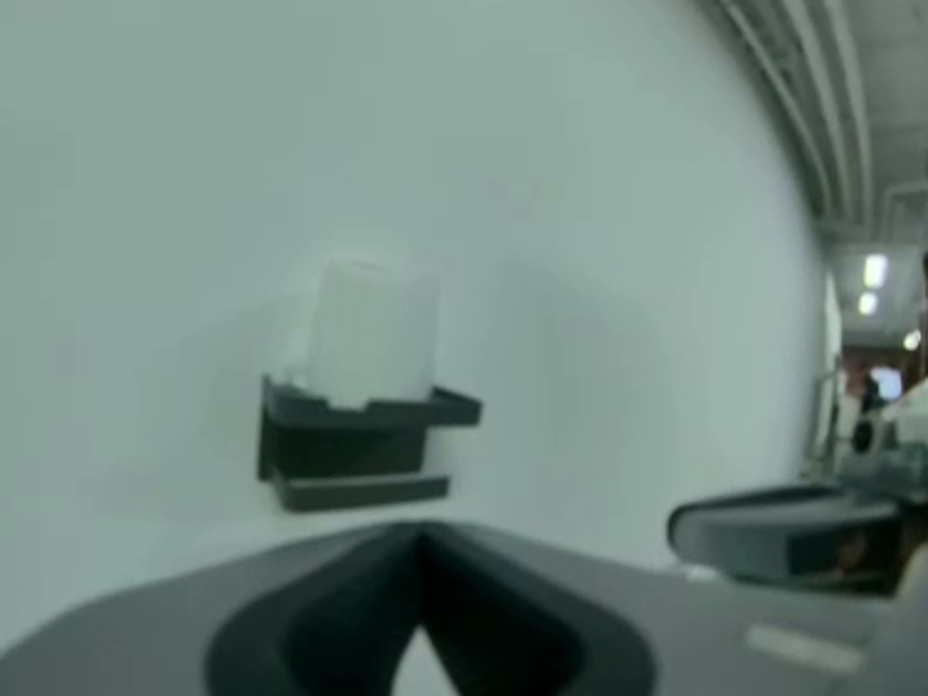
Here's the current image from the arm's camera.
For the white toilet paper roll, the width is 95 mm.
